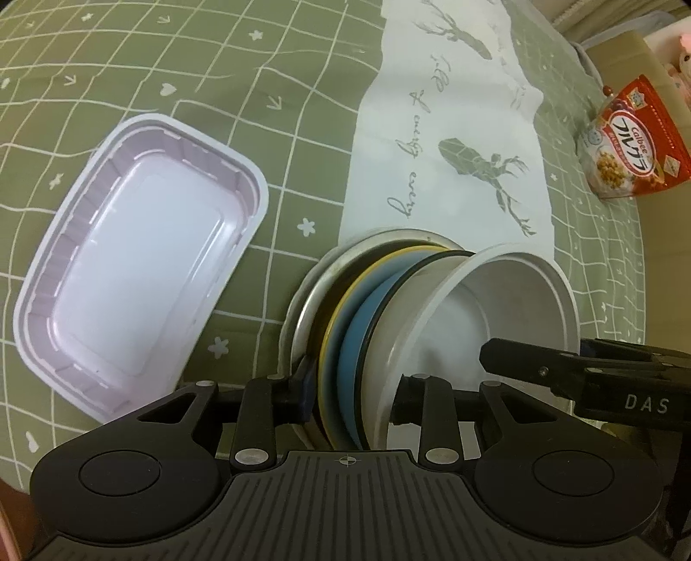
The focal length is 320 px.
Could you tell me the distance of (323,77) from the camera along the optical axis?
9.28 inches

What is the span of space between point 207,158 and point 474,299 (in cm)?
18.3

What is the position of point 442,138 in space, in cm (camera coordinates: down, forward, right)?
(-15.3, 30.4, 10.0)

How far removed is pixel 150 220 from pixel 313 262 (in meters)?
0.119

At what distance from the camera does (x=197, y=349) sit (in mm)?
185

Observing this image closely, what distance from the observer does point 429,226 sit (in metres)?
0.282

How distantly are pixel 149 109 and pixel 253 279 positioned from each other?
16.0 centimetres

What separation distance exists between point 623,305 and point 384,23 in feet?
2.016

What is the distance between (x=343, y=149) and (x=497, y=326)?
0.183 m

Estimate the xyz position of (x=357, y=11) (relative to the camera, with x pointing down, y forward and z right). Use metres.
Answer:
(-0.321, 0.278, 0.014)

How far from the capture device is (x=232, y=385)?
0.193 meters

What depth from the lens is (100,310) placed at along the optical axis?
164 millimetres

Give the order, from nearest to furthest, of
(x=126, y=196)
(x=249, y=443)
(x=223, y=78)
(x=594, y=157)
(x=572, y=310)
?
(x=249, y=443) < (x=572, y=310) < (x=126, y=196) < (x=223, y=78) < (x=594, y=157)

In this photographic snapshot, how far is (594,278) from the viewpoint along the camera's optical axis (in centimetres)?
39.0

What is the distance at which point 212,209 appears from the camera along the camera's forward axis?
19.6 centimetres

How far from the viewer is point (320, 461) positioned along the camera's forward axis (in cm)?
5.7

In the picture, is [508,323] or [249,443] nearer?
[249,443]

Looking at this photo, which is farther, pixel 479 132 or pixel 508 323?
pixel 479 132

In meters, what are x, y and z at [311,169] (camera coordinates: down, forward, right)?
(-0.090, 0.241, -0.027)

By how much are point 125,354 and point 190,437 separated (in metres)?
0.150

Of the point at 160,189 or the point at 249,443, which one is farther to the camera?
the point at 160,189

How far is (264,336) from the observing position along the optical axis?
20.8cm

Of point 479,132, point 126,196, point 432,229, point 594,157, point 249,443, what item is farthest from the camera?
point 594,157
